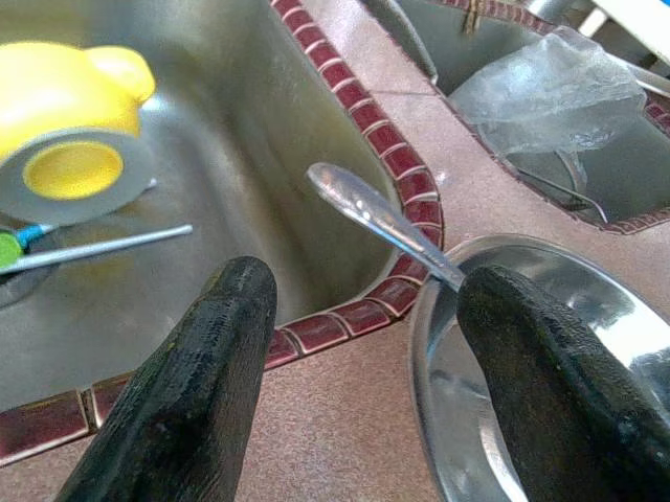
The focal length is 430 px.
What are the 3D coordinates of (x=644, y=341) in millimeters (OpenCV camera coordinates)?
(132, 38, 178)

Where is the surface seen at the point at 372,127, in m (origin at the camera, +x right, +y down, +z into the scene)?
(0.021, -0.073, 0.244)

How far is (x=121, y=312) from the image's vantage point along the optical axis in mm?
283

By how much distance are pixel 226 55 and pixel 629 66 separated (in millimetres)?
533

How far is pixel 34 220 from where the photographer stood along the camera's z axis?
11.13 inches

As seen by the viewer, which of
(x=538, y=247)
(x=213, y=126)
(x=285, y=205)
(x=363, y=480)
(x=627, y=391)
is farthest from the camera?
(x=213, y=126)

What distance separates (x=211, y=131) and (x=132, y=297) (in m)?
0.17

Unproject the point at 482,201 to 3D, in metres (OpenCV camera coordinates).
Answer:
(0.081, -0.028, 0.233)

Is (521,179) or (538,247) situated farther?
(521,179)

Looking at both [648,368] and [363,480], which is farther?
[648,368]

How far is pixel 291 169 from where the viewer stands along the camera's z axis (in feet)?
1.00

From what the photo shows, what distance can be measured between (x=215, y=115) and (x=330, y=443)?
1.054ft

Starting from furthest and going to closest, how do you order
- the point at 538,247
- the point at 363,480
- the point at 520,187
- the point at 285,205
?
the point at 285,205 → the point at 520,187 → the point at 538,247 → the point at 363,480

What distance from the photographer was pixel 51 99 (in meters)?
0.24

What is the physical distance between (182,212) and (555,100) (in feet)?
1.56

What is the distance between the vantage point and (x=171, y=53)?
0.35m

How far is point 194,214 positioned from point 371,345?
0.786ft

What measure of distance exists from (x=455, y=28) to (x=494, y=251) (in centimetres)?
45.5

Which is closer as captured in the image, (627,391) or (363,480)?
(627,391)

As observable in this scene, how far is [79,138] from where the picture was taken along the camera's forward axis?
0.839 ft

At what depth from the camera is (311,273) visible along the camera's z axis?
0.31 metres

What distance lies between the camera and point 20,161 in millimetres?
245

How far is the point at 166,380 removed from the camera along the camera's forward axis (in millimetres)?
63
